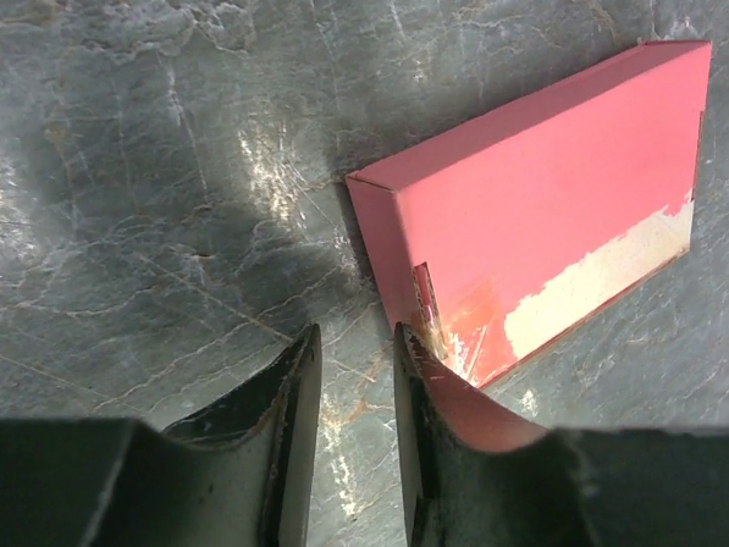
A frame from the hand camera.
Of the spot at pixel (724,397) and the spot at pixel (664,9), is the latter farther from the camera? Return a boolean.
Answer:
False
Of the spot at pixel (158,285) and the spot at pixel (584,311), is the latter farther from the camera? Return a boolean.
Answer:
True
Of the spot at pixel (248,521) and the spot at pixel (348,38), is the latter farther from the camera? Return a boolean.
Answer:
True
